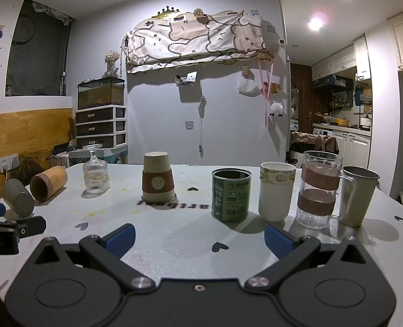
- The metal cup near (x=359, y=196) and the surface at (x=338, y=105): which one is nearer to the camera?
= metal cup near (x=359, y=196)
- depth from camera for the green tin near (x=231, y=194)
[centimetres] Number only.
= 33.2
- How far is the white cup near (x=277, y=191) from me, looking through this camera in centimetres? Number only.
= 31.4
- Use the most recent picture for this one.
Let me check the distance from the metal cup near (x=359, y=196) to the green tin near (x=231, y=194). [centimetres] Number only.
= 23.2
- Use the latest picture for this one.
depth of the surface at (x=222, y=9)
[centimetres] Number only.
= 109.6
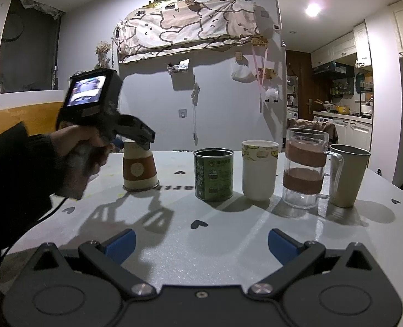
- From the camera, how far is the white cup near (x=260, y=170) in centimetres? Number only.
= 32.5
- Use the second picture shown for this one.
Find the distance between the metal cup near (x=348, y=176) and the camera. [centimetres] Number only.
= 27.4
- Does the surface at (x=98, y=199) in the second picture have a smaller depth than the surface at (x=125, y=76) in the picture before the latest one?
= Yes
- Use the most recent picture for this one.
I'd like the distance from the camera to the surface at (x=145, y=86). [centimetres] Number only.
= 129.0
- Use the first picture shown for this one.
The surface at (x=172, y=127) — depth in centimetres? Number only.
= 133.4
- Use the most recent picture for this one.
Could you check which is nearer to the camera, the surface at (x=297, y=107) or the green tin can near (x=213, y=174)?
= green tin can near (x=213, y=174)
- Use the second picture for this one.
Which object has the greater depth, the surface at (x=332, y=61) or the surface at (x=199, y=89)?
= surface at (x=332, y=61)
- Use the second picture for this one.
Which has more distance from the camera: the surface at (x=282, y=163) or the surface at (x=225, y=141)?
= surface at (x=225, y=141)
